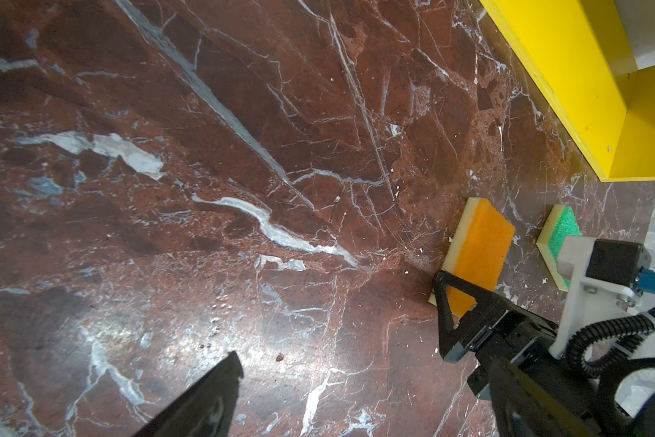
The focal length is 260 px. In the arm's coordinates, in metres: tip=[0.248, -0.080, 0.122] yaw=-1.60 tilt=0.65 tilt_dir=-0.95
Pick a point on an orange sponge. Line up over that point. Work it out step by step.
Orange sponge: at (484, 232)
Spot straight below the gripper: (284, 287)
Error right in the picture ≈ 0.200 m
Error up in the picture ≈ 0.029 m
Picture right, in the arm's axes = (cos(yaw), sin(yaw)) = (cos(-1.60), sin(-1.60)) = (-0.029, -1.000)
Picture up, in the arm's axes = (-sin(yaw), cos(yaw)) = (1.000, -0.029)
Move = error right × picture right + error up × picture up = 0.200 × (-0.029, -1.000) + 0.029 × (1.000, -0.029) = (0.023, -0.201) m
Target = tip + move = (0.248, -0.080) + (0.023, -0.201) = (0.271, -0.281) m
Length of the move = √(0.023² + (-0.201)²) = 0.202 m
Lined up before moving (within 0.02 m)? 0.202 ≥ 0.02, so no
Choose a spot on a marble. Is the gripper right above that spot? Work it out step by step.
Marble: at (247, 156)
Spot straight below the gripper: (284, 287)
Error right in the picture ≈ -0.022 m
Error up in the picture ≈ 0.087 m
Picture right, in the arm's axes = (cos(yaw), sin(yaw)) = (cos(-1.60), sin(-1.60)) = (-0.029, -1.000)
Picture up, in the arm's axes = (-sin(yaw), cos(yaw)) = (1.000, -0.029)
Move = error right × picture right + error up × picture up = -0.022 × (-0.029, -1.000) + 0.087 × (1.000, -0.029) = (0.088, 0.019) m
Target = tip + move = (0.248, -0.080) + (0.088, 0.019) = (0.336, -0.061) m
Length of the move = √(0.088² + 0.019²) = 0.090 m
Lined up (within 0.02 m)? 0.090 ≥ 0.02, so no
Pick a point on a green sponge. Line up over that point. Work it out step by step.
Green sponge: at (560, 225)
Spot straight below the gripper: (284, 287)
Error right in the picture ≈ 0.370 m
Error up in the picture ≈ 0.027 m
Picture right, in the arm's axes = (cos(yaw), sin(yaw)) = (cos(-1.60), sin(-1.60)) = (-0.029, -1.000)
Picture up, in the arm's axes = (-sin(yaw), cos(yaw)) = (1.000, -0.029)
Move = error right × picture right + error up × picture up = 0.370 × (-0.029, -1.000) + 0.027 × (1.000, -0.029) = (0.016, -0.371) m
Target = tip + move = (0.248, -0.080) + (0.016, -0.371) = (0.264, -0.451) m
Length of the move = √(0.016² + (-0.371)²) = 0.371 m
Lined up before moving (within 0.02 m)? 0.371 ≥ 0.02, so no
